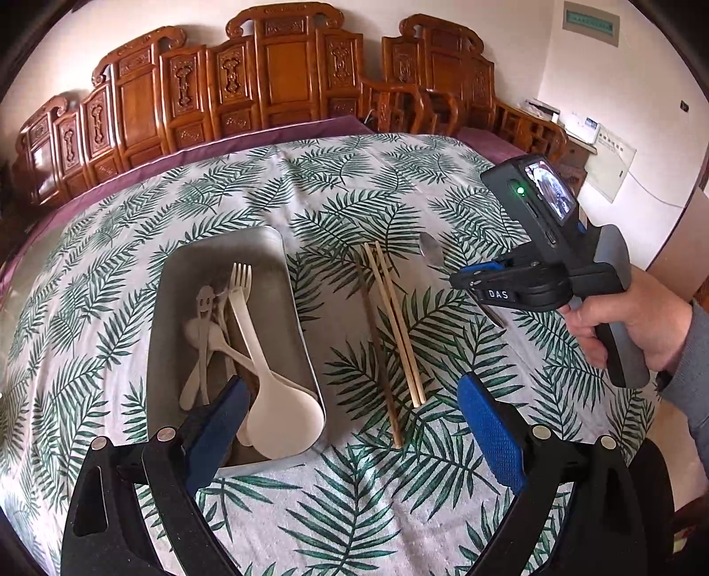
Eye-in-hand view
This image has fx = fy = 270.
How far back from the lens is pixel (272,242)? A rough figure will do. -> 0.25 m.
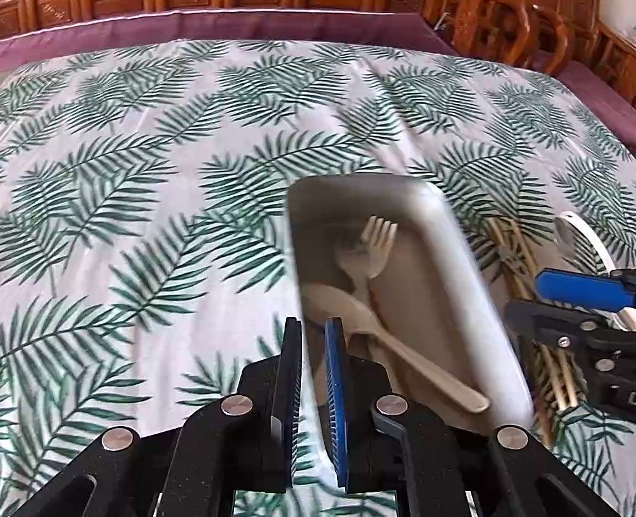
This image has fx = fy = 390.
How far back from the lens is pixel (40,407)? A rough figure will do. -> 0.20 m.
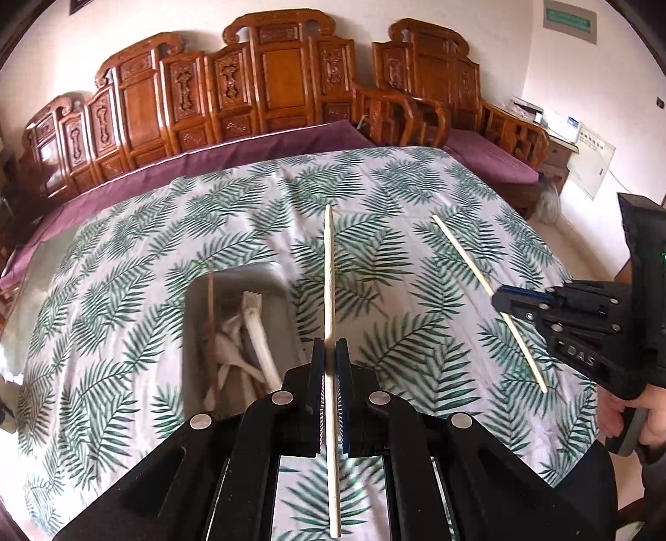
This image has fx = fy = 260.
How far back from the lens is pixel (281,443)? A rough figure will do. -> 0.06 m.
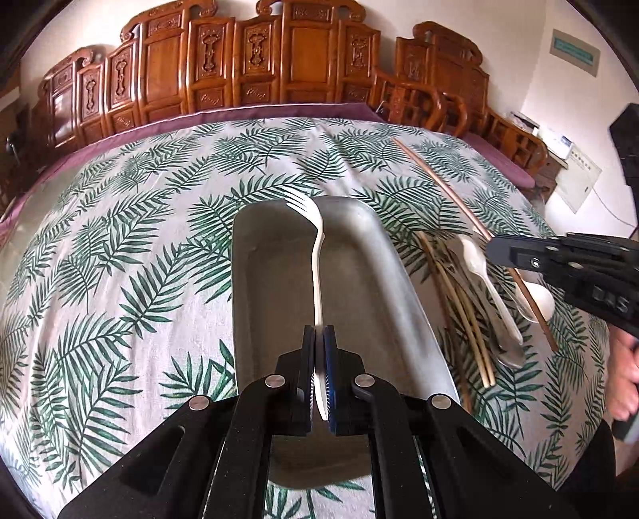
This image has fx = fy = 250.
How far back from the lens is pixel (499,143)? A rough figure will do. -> 1.05 m.
